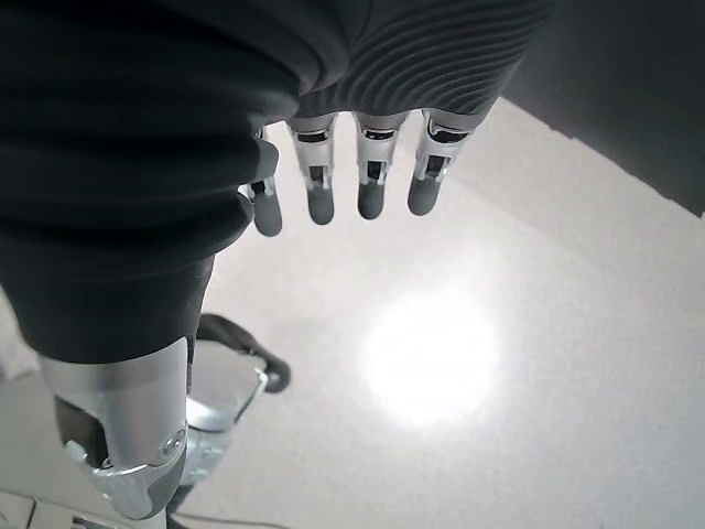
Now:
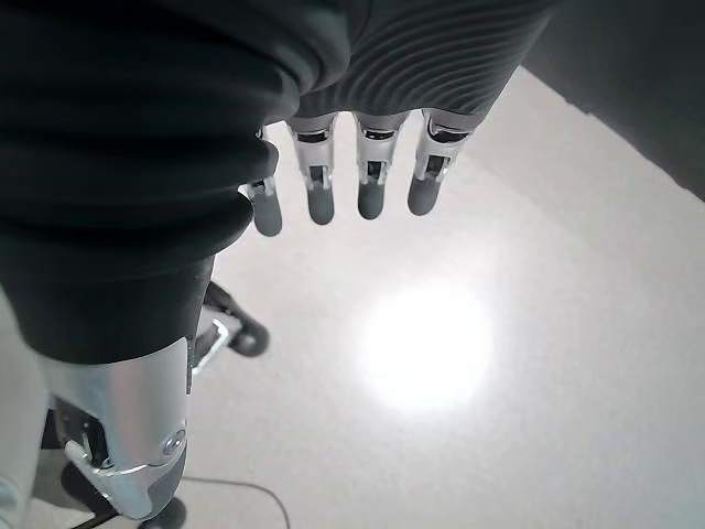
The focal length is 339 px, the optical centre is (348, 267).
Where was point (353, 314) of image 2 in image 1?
[368, 343]
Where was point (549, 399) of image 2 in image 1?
[561, 410]
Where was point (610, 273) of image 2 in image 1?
[607, 285]
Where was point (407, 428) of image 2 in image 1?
[428, 449]
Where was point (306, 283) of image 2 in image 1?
[322, 317]
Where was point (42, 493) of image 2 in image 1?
out of view
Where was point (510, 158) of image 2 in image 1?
[503, 184]
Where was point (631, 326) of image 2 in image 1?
[632, 333]
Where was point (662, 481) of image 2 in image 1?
[676, 479]
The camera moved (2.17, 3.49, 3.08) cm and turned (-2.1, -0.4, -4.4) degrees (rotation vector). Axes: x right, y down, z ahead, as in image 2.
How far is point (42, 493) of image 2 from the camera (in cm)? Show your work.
In image 1: out of view, so can't triangulate
Depth ~ 52.5 cm
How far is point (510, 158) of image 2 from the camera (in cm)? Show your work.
In image 1: (503, 184)
Lens distortion: small
Without the rotation = (503, 184) rotated by (2.1, 0.4, 4.4) degrees = (514, 183)
Disparity in y = 183 - 158 = 25 px
Pixels from centre = 183 - 267 = -84 px
Depth = (focal length * move down - pixels from centre * move ahead) / disparity = (339 * 3.49 - (-84) * 3.08) / 25 = (1183.11 - (-258.72)) / 25 = 1441.83 / 25 = 57.7 cm
